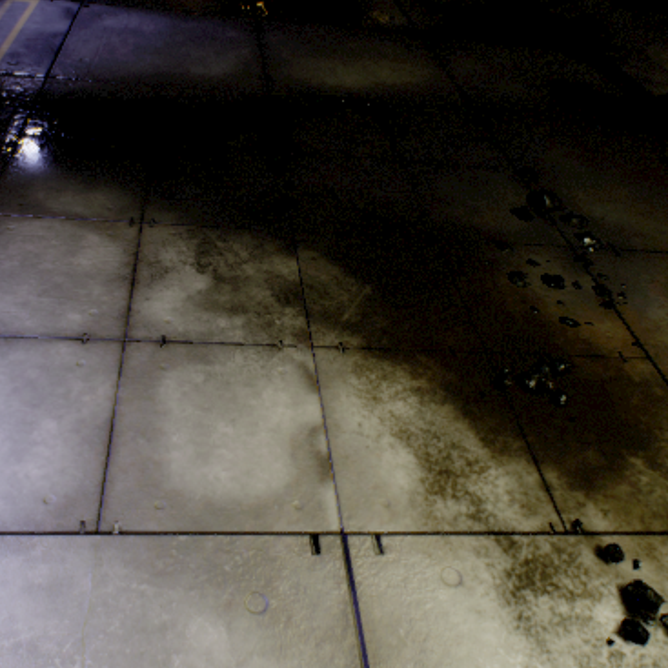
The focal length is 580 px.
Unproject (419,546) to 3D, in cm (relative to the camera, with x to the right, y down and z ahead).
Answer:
(24, 65, 197)

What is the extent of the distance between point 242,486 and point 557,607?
99 centimetres

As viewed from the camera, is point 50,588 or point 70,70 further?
point 70,70

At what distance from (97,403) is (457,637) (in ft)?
4.35

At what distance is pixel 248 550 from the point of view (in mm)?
1824

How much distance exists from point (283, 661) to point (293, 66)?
390cm

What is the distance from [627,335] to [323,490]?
168 centimetres

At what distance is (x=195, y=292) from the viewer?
247cm

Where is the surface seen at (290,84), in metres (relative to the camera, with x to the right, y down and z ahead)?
(-0.33, -1.81, 4.02)

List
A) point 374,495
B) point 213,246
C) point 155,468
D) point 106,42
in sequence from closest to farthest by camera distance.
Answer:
point 155,468 → point 374,495 → point 213,246 → point 106,42

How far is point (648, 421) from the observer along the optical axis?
2558 millimetres

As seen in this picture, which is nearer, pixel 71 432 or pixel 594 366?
pixel 71 432

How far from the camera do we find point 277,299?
8.37 feet

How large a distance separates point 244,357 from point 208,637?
971 mm

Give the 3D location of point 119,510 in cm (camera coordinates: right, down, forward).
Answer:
(-67, 54, 180)

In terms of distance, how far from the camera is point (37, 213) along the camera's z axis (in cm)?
257

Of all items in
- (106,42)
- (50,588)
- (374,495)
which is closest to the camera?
(50,588)

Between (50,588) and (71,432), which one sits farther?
(71,432)

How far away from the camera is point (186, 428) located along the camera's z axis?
2.03 metres

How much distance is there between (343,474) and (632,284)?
1957 mm

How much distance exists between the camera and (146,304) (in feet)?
7.74

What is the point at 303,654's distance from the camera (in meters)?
1.69

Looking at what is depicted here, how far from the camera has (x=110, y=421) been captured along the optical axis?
1978 mm
